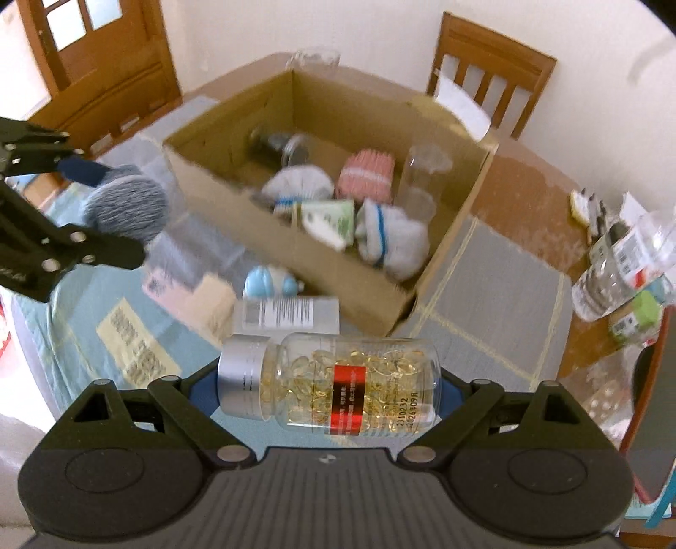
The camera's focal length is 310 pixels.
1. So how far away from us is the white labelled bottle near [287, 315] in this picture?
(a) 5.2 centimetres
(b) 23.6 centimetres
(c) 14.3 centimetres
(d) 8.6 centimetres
(b) 23.6 centimetres
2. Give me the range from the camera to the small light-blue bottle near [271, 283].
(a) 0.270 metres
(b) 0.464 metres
(a) 0.270 metres
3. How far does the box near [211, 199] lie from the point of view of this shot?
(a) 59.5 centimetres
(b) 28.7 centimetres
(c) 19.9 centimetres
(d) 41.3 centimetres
(b) 28.7 centimetres
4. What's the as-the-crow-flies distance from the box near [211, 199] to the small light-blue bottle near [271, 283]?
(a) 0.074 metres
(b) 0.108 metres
(b) 0.108 metres
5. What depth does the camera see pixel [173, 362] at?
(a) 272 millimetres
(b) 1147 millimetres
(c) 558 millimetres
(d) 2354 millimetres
(a) 272 millimetres
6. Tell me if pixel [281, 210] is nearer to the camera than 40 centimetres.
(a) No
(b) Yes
(b) Yes
